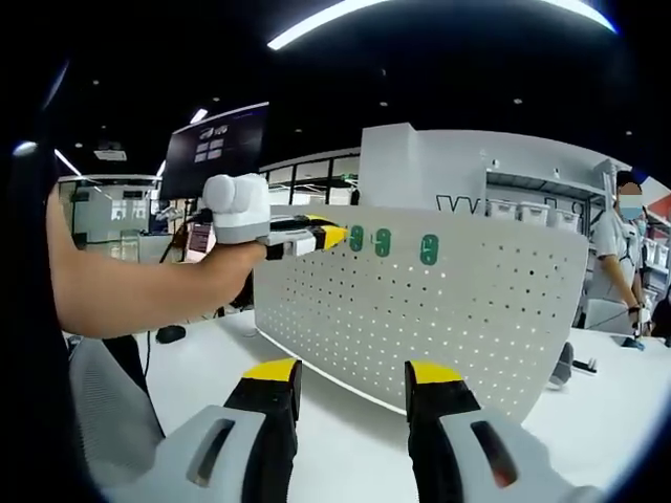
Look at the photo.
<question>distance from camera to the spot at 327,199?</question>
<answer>426.2 centimeters</answer>
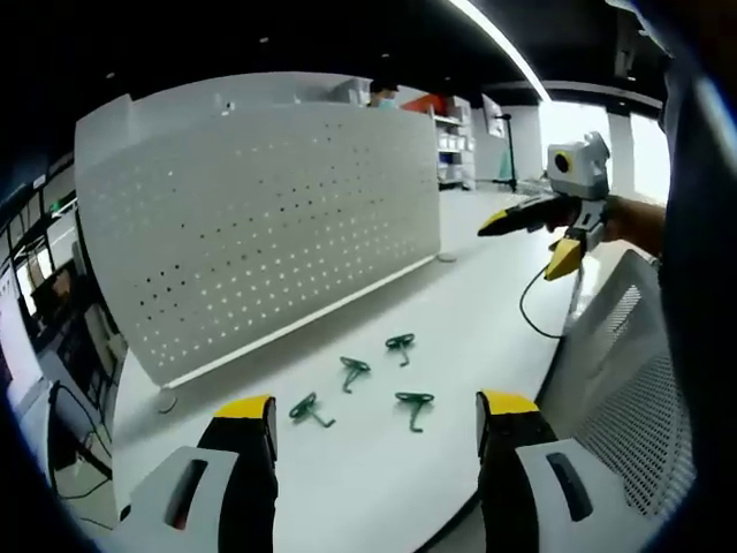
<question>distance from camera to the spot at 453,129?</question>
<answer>363.8 centimeters</answer>
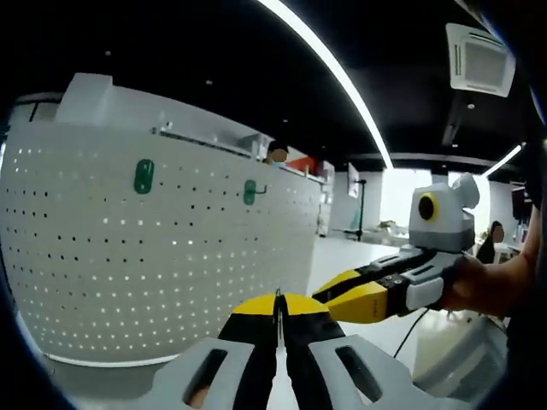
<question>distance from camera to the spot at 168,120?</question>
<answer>214.2 centimeters</answer>
